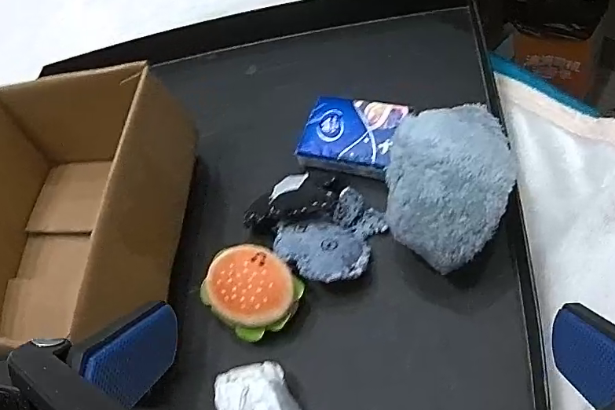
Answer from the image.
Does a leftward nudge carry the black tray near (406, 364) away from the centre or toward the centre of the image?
Toward the centre.
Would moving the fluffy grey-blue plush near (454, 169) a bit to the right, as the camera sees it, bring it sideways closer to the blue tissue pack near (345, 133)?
No.
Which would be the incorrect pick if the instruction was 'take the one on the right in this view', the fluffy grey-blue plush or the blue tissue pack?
The blue tissue pack.
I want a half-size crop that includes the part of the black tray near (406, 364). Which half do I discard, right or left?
Left.
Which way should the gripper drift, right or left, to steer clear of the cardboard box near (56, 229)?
Right.
